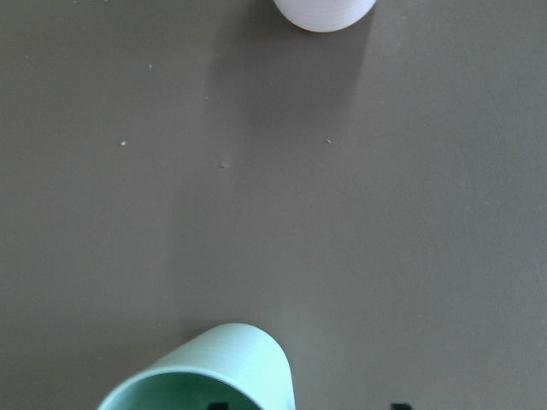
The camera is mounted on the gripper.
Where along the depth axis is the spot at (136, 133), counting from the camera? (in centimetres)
21.9 centimetres
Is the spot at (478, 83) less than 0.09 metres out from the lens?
no
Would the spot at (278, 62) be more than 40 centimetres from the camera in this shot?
no
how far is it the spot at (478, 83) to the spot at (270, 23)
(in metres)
0.111 metres
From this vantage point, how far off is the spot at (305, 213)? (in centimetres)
20.9 centimetres
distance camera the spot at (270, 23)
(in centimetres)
20.9 centimetres
